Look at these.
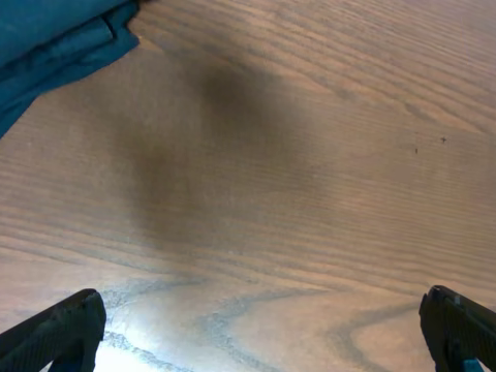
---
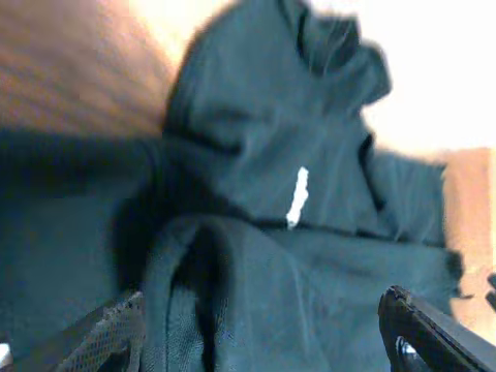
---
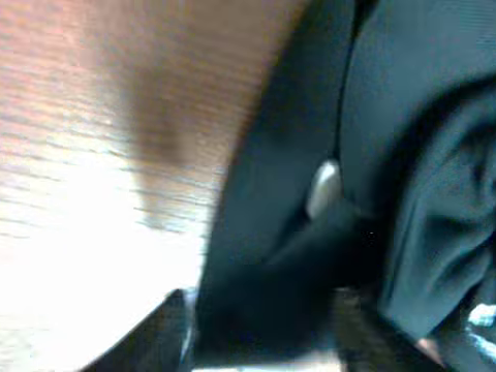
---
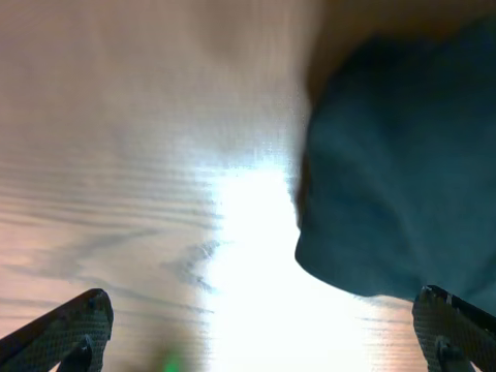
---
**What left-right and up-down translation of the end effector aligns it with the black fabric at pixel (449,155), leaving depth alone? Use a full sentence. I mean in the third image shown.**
The lateral and vertical move bringing the gripper in line with the black fabric at pixel (449,155) is 87 mm right and 17 mm up.

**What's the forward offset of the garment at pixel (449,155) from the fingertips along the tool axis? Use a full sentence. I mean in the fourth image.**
For the fingertips to be even with the garment at pixel (449,155), the arm must advance 95 mm.

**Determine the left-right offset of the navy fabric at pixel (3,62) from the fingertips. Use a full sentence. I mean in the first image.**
The horizontal offset in the image from the tool tip to the navy fabric at pixel (3,62) is 162 mm left.

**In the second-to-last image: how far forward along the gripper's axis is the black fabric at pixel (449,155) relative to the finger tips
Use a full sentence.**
The black fabric at pixel (449,155) lies ahead of the gripper tips, along the gripper axis, by 75 mm.

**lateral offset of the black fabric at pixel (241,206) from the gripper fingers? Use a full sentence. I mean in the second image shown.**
Relative to the jaws, the side-to-side position of the black fabric at pixel (241,206) is 14 mm left.

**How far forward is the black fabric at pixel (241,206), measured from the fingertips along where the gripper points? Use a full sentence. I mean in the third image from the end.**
The black fabric at pixel (241,206) lies ahead of the gripper tips, along the gripper axis, by 123 mm.

